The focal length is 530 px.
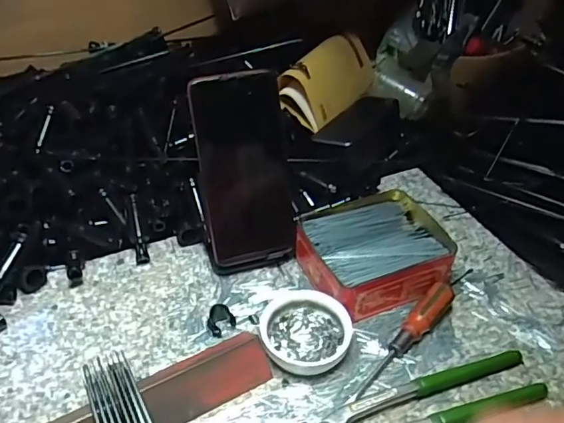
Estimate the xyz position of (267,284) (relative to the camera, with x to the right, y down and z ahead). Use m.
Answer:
(-0.013, 0.068, 0.492)

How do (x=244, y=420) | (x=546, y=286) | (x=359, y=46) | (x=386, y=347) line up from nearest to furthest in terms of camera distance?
(x=244, y=420) → (x=386, y=347) → (x=546, y=286) → (x=359, y=46)

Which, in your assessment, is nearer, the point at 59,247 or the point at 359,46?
the point at 59,247

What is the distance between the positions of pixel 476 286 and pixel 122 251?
34.5 centimetres

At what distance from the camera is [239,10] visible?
56.7cm

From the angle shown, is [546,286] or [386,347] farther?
[546,286]

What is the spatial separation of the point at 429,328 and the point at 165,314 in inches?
8.96

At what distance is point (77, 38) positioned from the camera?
619 mm

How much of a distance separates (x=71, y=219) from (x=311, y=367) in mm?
270

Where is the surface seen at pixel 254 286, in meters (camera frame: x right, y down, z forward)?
(-0.026, 0.070, 0.491)

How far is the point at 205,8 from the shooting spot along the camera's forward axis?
2.177 feet

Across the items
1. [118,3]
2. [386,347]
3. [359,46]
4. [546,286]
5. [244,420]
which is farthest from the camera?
[359,46]

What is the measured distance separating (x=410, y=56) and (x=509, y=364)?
43.7 centimetres

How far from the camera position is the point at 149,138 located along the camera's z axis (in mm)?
540

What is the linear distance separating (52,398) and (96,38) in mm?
417

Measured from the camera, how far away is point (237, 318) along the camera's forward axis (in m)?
0.46

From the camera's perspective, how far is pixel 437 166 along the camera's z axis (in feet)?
2.04

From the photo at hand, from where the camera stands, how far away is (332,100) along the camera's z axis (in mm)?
632

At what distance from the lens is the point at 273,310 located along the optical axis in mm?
437

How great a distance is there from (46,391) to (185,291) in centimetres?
13.8

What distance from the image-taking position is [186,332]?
1.473 ft

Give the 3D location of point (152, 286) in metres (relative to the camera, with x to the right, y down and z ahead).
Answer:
(-0.120, 0.070, 0.488)

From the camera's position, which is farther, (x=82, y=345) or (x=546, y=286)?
(x=546, y=286)
